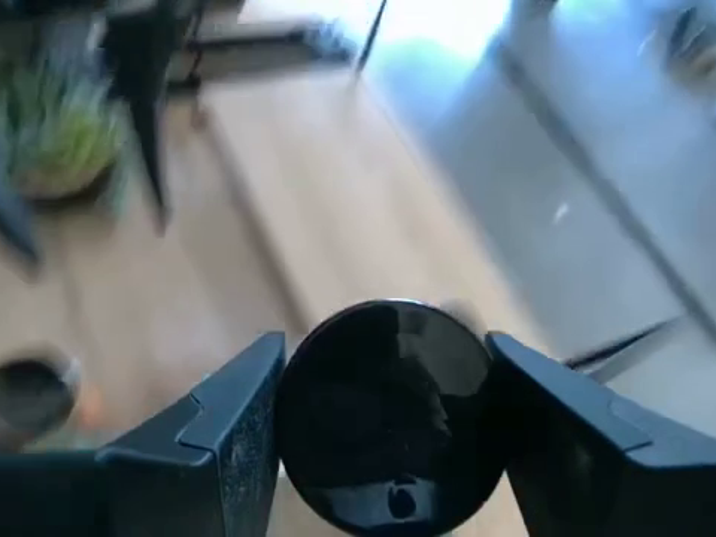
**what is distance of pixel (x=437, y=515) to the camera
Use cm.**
It's roughly 8.2 centimeters from the lens.

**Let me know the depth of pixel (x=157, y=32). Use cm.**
That's 16.7 centimeters.

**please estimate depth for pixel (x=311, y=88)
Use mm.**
Somewhere near 516 millimeters.

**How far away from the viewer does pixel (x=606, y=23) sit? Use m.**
2.563 meters.

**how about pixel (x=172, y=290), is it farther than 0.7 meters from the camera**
No

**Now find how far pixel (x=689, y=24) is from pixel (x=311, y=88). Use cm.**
~290.6 centimeters

